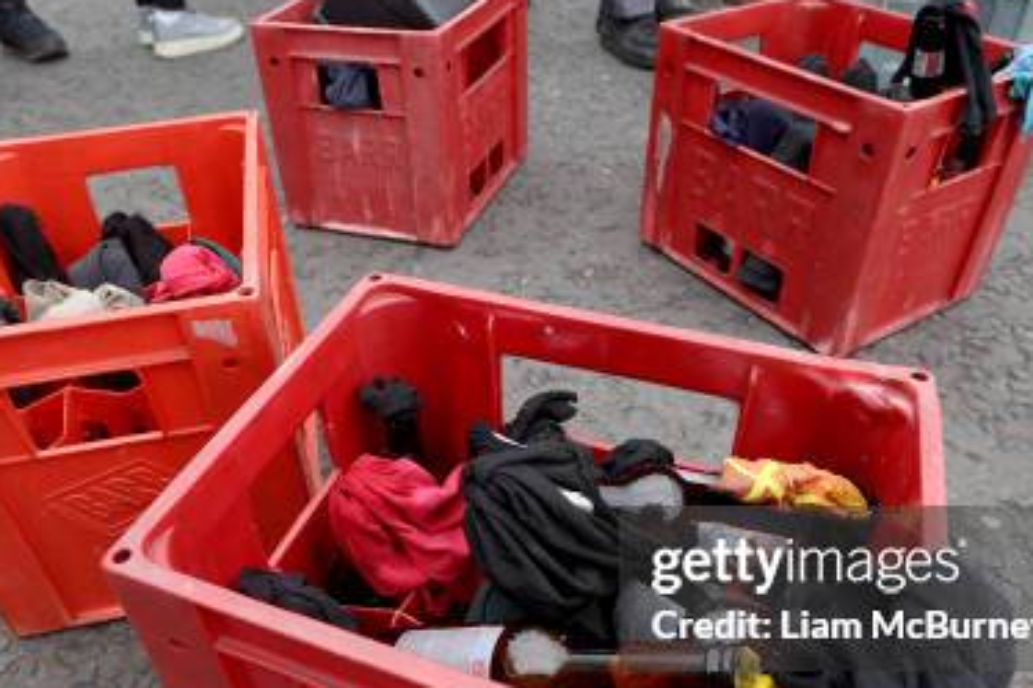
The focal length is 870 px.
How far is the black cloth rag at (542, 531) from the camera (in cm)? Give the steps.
Edges: (567, 441), (568, 639)
Actual size ≈ 21.2 cm
Size in pixels = sqrt((568 - 567)^2 + (639 - 441)^2) = 198 px
Depth = focal length * actual size / size in pixels = 870 * 21.2 / 198 = 93.2 cm
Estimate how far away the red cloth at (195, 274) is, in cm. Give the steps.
Edges: (149, 287), (240, 274)
Actual size ≈ 13.5 cm
Size in pixels = sqrt((240 - 149)^2 + (287 - 274)^2) = 92 px
Depth = focal length * actual size / size in pixels = 870 * 13.5 / 92 = 127.7 cm
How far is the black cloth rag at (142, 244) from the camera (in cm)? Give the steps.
Edges: (105, 217), (159, 278)
Actual size ≈ 14.0 cm
Size in pixels = sqrt((159 - 105)^2 + (278 - 217)^2) = 81 px
Depth = focal length * actual size / size in pixels = 870 * 14.0 / 81 = 150.4 cm
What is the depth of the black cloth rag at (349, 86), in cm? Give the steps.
Edges: (320, 86), (378, 86)
Actual size ≈ 13.7 cm
Size in pixels = 378 - 320 = 58 px
Depth = focal length * actual size / size in pixels = 870 * 13.7 / 58 = 205.5 cm
